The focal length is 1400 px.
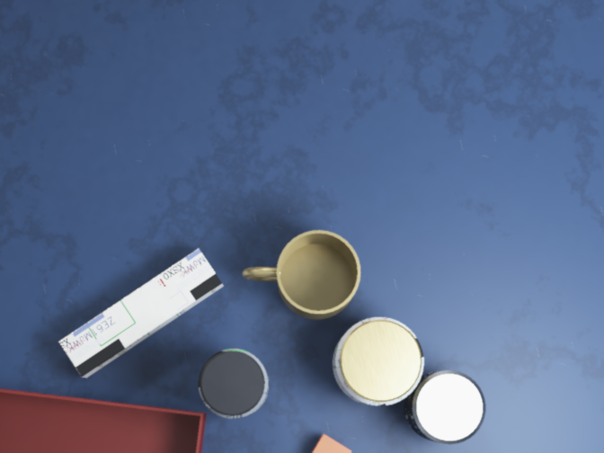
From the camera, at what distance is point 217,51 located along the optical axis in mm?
1562

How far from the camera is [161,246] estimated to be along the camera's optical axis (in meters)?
1.535

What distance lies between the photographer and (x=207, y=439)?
1509 millimetres

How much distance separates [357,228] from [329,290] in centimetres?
7.5

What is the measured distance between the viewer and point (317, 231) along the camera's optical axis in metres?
1.436

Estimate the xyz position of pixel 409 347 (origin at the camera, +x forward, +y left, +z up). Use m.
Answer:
(1.402, -0.107, -0.121)

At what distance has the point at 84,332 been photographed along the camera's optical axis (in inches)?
58.43

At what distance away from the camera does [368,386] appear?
139.7 cm

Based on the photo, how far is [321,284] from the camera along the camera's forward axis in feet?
5.011

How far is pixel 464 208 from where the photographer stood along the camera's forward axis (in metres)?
1.543

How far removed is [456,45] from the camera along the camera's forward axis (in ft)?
5.138

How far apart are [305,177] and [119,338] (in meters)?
0.268

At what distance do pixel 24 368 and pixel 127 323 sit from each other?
0.130m

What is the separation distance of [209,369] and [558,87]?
51.2 centimetres

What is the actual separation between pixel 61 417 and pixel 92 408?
3.4 centimetres

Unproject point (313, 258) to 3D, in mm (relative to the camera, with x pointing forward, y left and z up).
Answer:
(1531, -12, -35)

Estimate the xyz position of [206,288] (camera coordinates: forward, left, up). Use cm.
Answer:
(149.1, 10.2, -6.5)

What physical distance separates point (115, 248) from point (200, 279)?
0.360 ft
